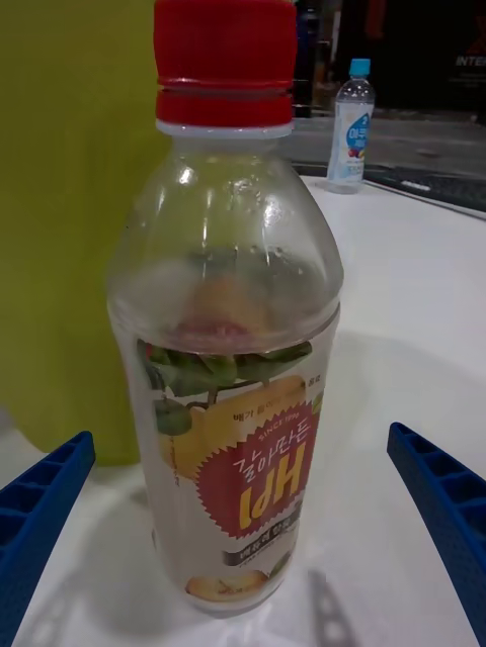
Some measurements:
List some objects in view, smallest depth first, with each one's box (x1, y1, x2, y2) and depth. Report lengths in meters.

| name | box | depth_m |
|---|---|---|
| plastic bottle | [108, 0, 342, 613] | 0.087 |
| yellow-green container | [0, 0, 169, 464] | 0.122 |
| plastic bottle | [326, 59, 375, 193] | 0.620 |
| black keyboard | [293, 163, 486, 213] | 0.677 |

